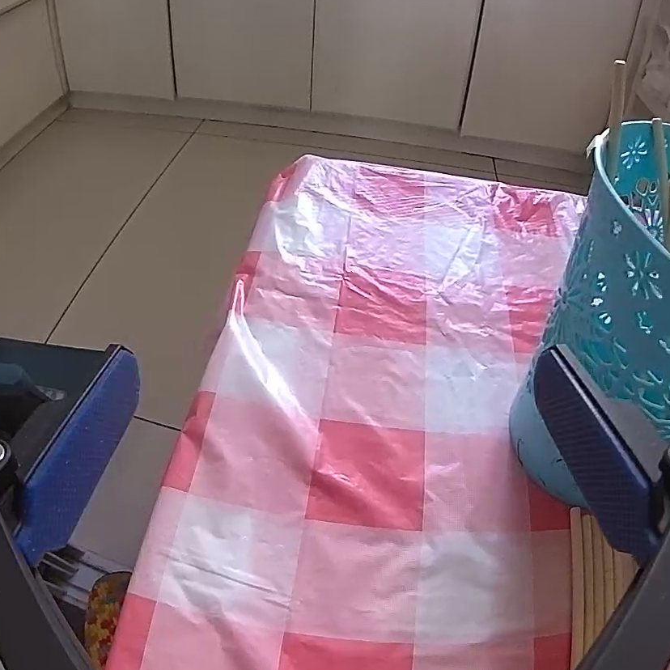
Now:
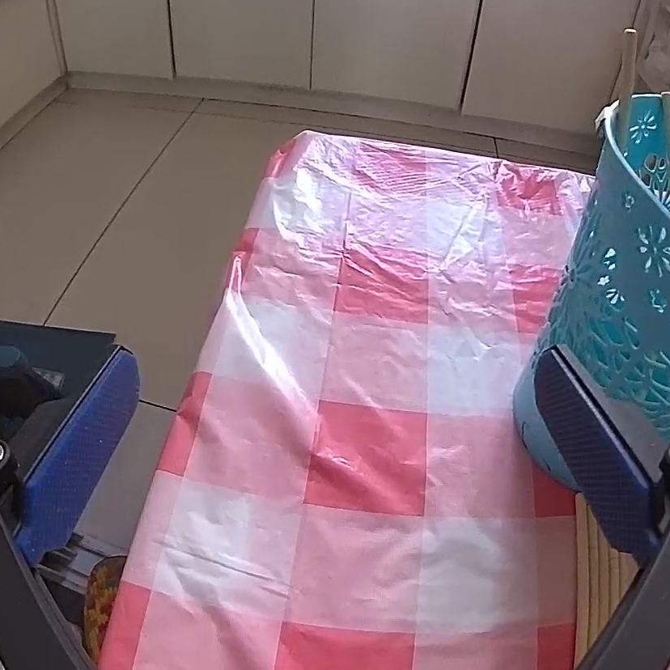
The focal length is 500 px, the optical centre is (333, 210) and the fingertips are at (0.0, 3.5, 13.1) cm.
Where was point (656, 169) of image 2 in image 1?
[647, 193]
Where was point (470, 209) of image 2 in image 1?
[467, 232]
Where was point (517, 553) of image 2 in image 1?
[513, 566]
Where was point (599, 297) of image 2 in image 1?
[590, 319]
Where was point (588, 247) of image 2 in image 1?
[579, 271]
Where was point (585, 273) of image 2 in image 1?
[576, 296]
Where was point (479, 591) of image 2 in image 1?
[476, 603]
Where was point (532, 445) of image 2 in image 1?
[527, 461]
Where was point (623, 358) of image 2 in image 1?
[612, 377]
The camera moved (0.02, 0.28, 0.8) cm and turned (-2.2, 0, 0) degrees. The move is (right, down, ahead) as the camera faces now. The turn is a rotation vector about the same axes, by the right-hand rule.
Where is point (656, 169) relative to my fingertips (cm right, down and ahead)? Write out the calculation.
In image 1: (647, 193)
Lens distortion: too large to triangulate
Estimated depth ≈ 19.4 cm
Right of the camera ≈ 14.9 cm
Down from the camera ≈ -1.9 cm
Offset = (right, down, depth) - fingertips = (14.9, -1.9, 19.4) - (0.0, 3.5, 13.1) = (14.9, -5.4, 6.3) cm
Is that point where the fingertips would close? no
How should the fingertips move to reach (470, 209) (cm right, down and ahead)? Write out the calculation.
In image 1: (467, 232)
Lens distortion: small
Without the rotation = (467, 232) rotated by (2.2, 0, 0) degrees = (467, 213)
Disparity in y = 213 - 209 = 4 px, too small to triangulate
Estimated depth ≈ 35.3 cm
Right of the camera ≈ 10.0 cm
Down from the camera ≈ -0.1 cm
Offset = (right, down, depth) - fingertips = (10.0, -0.1, 35.3) - (0.0, 3.5, 13.1) = (10.0, -3.6, 22.2) cm
Is that point where the fingertips would close? no
